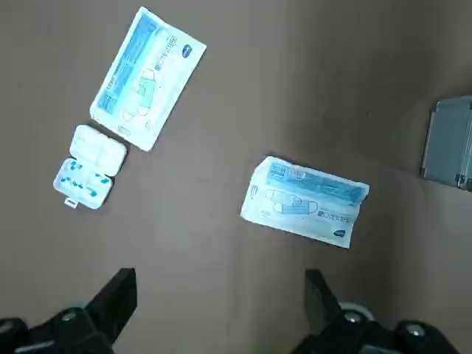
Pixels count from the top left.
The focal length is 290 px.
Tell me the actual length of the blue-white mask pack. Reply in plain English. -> It's about 24.2 cm long.
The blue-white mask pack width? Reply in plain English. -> Approximately 14.2 cm.
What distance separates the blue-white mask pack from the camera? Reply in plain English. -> Looks like 59.7 cm.
